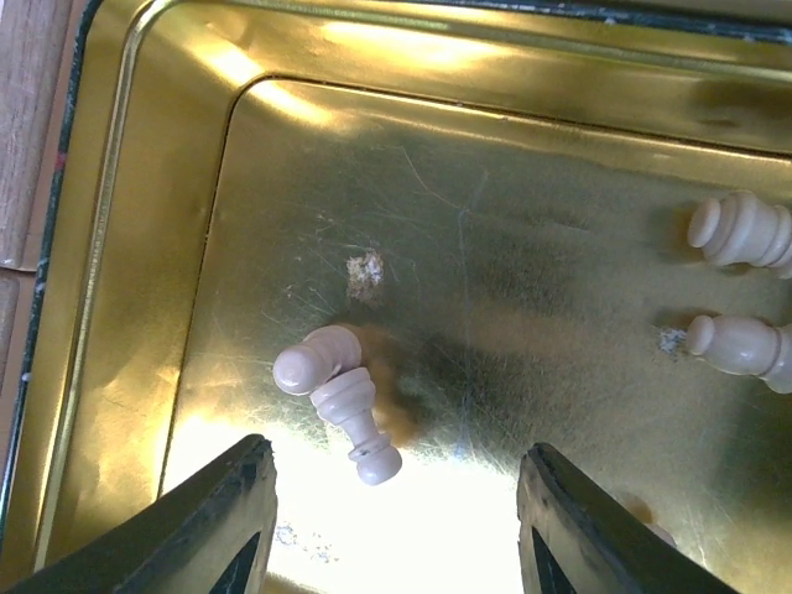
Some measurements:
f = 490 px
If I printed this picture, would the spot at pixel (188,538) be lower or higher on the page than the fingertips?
Lower.
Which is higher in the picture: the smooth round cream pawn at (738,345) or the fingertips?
The smooth round cream pawn at (738,345).
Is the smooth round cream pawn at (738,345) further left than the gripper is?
Nope.
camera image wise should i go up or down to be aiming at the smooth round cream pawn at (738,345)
Up.
